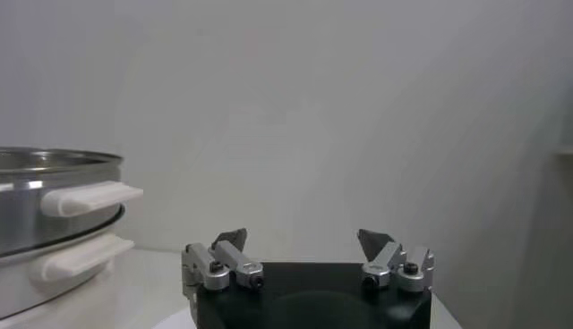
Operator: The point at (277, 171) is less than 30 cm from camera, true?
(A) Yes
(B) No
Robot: B
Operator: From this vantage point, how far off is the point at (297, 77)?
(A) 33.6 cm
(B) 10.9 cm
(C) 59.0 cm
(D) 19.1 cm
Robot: C
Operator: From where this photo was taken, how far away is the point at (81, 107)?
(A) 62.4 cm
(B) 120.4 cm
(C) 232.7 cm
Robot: A
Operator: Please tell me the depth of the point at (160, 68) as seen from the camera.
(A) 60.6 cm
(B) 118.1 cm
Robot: A
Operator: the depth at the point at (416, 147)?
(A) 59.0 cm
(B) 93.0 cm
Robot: A
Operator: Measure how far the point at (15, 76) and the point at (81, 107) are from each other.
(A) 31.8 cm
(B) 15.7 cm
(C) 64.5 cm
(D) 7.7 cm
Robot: B
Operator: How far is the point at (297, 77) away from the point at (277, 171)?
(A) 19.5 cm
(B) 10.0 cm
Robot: A
